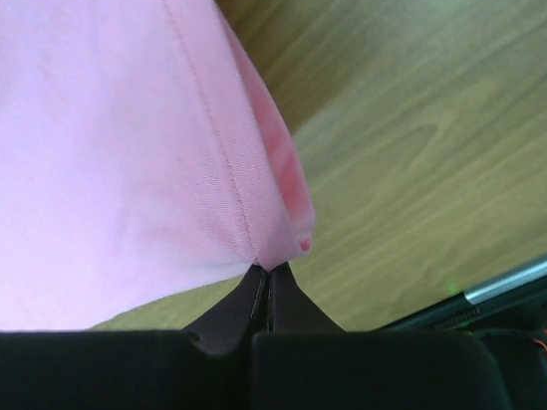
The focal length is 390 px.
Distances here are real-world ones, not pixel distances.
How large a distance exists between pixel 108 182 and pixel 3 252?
0.102 metres

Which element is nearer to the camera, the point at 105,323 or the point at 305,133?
the point at 305,133

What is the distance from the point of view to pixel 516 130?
16.9 cm

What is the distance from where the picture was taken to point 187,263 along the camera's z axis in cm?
21.8

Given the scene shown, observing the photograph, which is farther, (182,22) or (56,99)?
(56,99)

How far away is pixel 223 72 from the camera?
15.0 centimetres

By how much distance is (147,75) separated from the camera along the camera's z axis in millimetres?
160

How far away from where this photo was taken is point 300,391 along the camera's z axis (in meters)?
0.031

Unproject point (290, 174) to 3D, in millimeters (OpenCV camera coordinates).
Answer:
(8, -14, 177)

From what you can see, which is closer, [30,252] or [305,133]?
[305,133]

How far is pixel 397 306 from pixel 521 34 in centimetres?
17.6

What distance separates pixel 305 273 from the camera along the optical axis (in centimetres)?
24.3

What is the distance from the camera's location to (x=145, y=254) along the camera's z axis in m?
0.223

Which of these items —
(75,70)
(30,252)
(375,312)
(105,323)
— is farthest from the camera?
(105,323)

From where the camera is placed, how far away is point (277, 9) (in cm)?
14.4

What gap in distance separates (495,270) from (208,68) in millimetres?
200

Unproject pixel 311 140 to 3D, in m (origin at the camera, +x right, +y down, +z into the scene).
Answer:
(0.018, -0.029, 0.180)

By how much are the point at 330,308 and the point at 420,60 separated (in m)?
0.173

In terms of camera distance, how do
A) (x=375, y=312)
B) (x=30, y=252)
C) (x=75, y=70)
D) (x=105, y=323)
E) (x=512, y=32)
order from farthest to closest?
(x=105, y=323) > (x=375, y=312) > (x=30, y=252) > (x=75, y=70) > (x=512, y=32)

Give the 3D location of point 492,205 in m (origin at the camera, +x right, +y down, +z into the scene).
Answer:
(0.113, 0.000, 0.197)

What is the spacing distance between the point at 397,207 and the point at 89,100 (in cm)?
15.5

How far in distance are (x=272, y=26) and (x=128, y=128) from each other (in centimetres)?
7.8

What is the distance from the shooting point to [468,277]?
0.772ft
